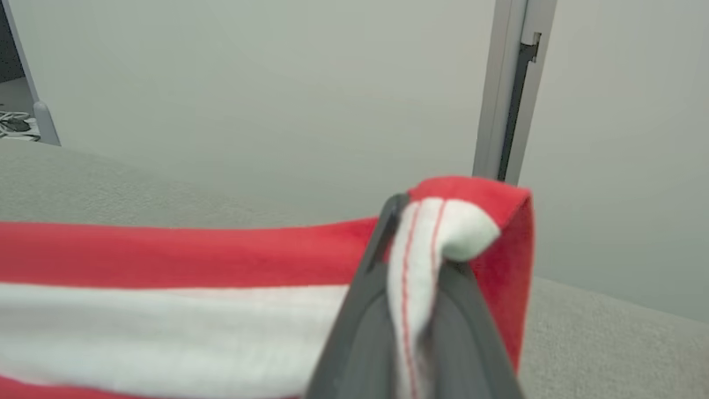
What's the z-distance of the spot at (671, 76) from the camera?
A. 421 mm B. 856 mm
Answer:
A
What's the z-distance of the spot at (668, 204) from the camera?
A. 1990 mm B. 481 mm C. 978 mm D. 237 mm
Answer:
B
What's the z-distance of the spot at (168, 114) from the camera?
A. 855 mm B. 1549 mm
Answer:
A
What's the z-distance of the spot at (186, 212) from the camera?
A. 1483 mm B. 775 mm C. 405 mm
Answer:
C
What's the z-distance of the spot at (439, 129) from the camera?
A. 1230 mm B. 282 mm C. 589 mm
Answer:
C
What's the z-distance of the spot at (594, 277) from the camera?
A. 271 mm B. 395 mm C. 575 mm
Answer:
C
